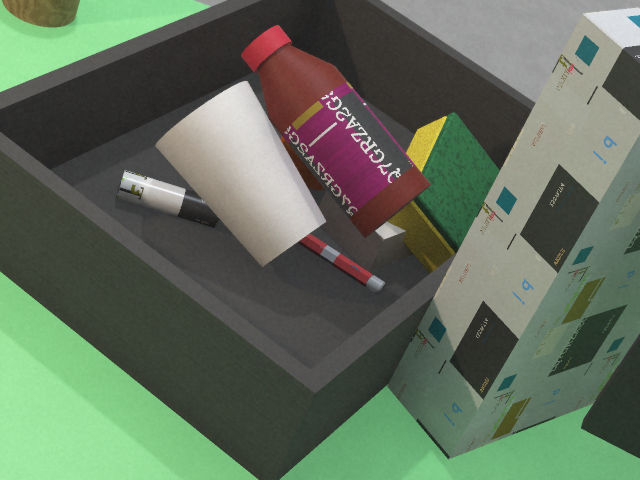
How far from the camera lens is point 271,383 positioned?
28.62 inches

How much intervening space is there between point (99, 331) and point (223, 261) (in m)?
0.12

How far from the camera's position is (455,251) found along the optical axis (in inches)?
36.16

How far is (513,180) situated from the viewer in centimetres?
74.4

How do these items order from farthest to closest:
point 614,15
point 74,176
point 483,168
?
point 483,168
point 74,176
point 614,15

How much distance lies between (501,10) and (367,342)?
2585 millimetres

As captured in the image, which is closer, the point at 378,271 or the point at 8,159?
the point at 8,159

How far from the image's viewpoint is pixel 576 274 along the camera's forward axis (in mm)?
747

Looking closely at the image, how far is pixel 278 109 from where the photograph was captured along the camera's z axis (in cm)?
85.6

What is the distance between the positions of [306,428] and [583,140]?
0.21 m

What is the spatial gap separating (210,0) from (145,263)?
215.3cm

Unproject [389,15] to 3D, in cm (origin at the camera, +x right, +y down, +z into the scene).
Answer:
(5.1, -16.5, 104.4)

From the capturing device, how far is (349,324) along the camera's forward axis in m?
0.88

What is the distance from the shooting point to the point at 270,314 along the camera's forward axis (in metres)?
0.86

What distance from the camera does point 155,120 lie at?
972mm

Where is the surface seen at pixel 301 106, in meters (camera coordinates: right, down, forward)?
(-0.011, -0.080, 0.849)

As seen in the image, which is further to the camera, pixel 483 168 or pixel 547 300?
pixel 483 168
